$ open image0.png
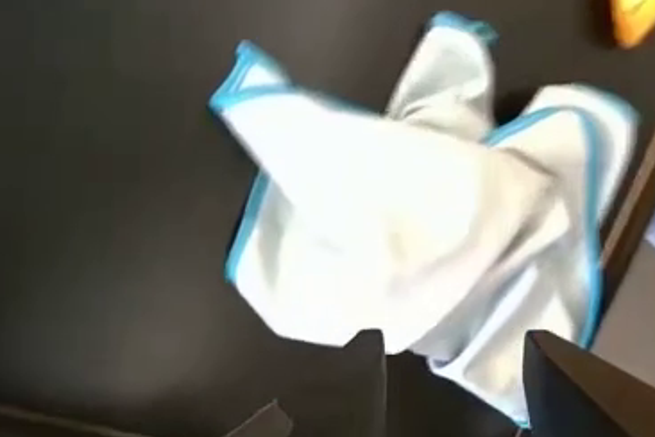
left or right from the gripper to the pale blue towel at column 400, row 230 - left
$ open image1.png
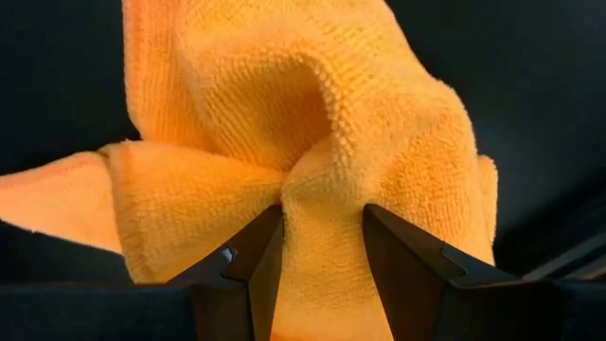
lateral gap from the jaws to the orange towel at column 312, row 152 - left by 0.7 cm
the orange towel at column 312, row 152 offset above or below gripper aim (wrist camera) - up by 2.9 cm
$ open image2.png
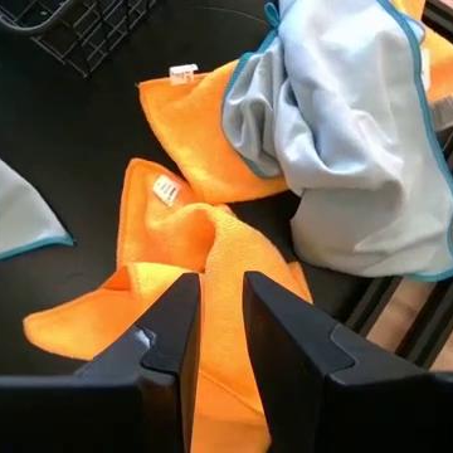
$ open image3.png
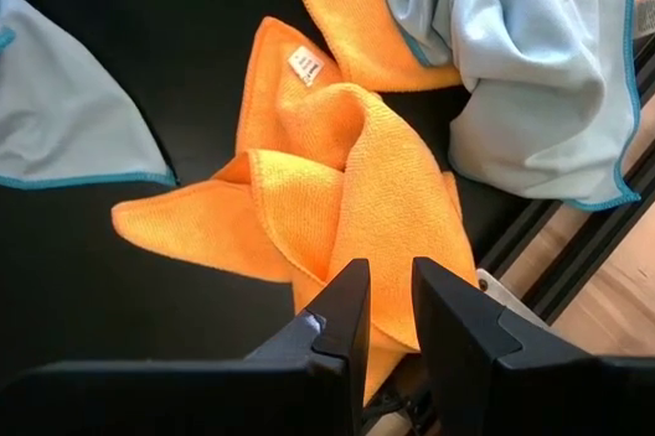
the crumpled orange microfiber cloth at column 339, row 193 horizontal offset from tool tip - left by 2.4 cm
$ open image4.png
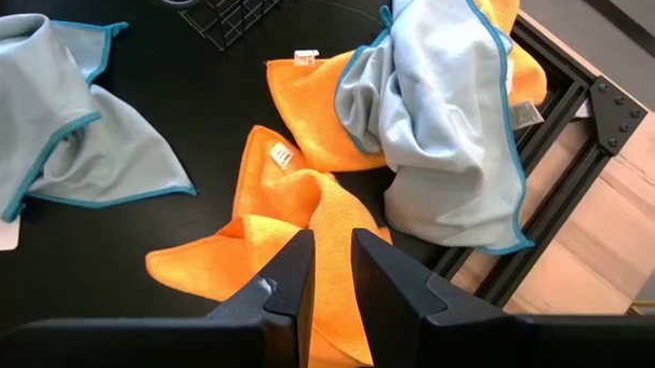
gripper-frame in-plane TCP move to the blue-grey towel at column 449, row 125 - right by 9.5 cm, up by 0.8 cm
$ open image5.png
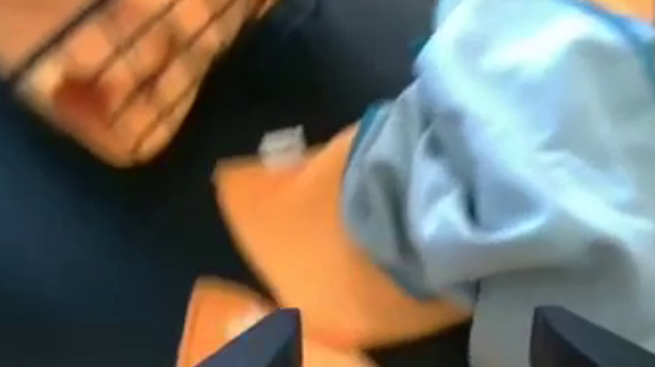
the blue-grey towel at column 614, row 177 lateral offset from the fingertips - right by 8.5 cm
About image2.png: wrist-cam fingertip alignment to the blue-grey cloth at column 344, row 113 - right by 8.8 cm, up by 3.0 cm
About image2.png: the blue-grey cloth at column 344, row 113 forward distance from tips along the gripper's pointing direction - 17.9 cm
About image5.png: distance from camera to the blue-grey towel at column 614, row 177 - 25.7 cm
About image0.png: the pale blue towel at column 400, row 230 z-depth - 26.1 cm
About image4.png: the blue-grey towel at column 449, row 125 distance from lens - 26.1 cm
